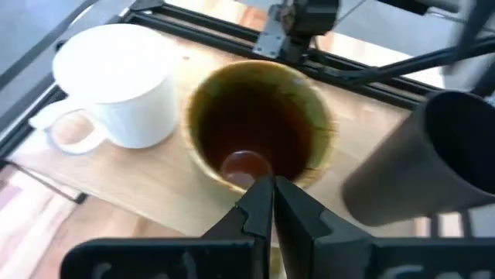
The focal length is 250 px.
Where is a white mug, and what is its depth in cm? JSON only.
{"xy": [114, 62], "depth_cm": 19.8}
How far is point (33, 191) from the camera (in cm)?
36.7
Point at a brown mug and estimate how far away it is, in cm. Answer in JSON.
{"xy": [258, 131], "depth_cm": 23.4}
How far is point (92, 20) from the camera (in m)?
1.732
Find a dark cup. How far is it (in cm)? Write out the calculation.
Position in the image: (425, 175)
Opposite edges: (411, 114), (430, 213)
Apparent size = √((430 − 411)² + (213 − 114)²) = 101 px
True size ≈ 6.9 cm
Distance = focal length × true size / apparent size = 250 × 6.9 / 101 = 17.1 cm
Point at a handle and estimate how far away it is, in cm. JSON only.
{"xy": [57, 109], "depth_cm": 18.7}
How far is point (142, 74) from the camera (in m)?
0.196
